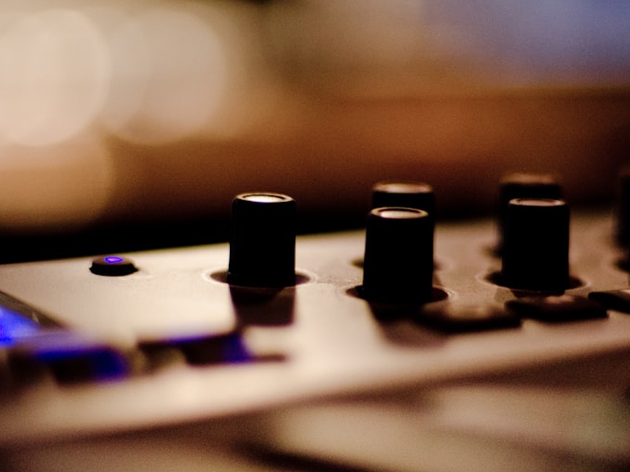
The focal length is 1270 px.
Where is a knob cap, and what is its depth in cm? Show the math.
Pixel: (536, 245)
Endpoints: (534, 289), (537, 198)
Apparent size = √((537 - 534)² + (289 - 198)²) = 91 px
Real size ≈ 1.6 cm
Distance = focal length · real size / apparent size = 1270 · 1.6 / 91 = 22.3 cm
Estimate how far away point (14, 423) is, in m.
0.160
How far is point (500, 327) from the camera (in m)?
0.194
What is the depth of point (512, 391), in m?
0.181
